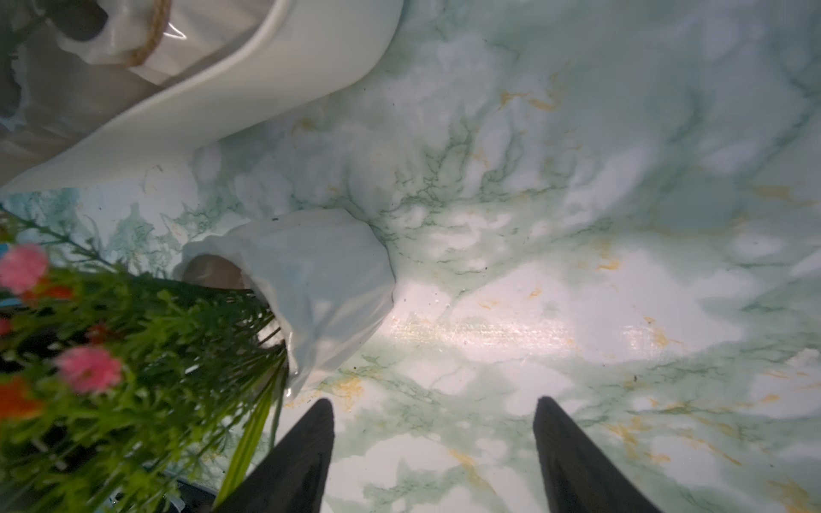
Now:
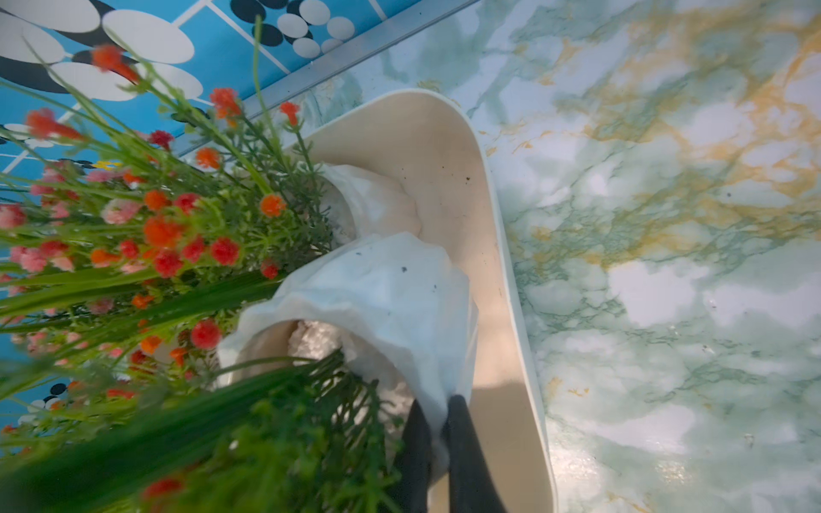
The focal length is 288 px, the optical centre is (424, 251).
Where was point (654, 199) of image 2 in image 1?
out of view
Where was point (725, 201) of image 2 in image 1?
out of view
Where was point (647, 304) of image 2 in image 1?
out of view
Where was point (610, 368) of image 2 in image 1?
out of view
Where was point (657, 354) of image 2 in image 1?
out of view
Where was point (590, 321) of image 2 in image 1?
out of view
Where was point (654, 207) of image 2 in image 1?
out of view
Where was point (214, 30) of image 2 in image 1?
out of view
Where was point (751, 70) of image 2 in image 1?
out of view
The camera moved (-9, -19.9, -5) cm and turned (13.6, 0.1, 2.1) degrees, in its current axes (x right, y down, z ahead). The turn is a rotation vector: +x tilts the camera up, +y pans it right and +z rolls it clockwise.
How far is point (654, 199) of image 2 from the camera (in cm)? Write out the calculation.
In image 1: out of view, so can't triangulate
Estimated depth ≈ 18.5 cm
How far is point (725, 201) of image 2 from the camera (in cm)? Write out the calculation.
In image 1: out of view, so can't triangulate
Estimated depth ≈ 17.3 cm
